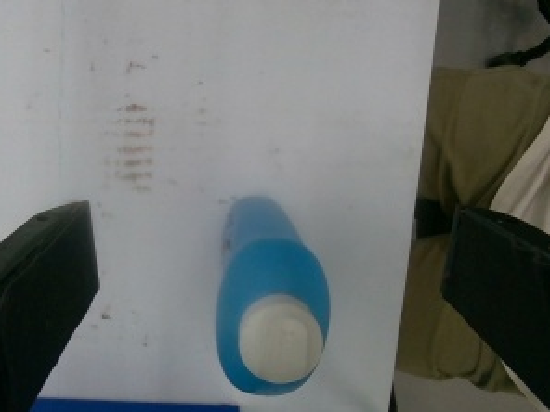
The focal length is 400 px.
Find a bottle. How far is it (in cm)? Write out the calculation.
Position in the image: (272, 292)
Opposite edges: (219, 291), (329, 301)
Size in the image = sqrt((329 - 219)^2 + (301 - 291)^2) = 110 px
Real size ≈ 4.9 cm
Depth = focal length * real size / size in the image = 400 * 4.9 / 110 = 17.8 cm
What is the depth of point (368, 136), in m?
0.332
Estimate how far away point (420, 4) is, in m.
0.320
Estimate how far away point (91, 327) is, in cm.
35.1
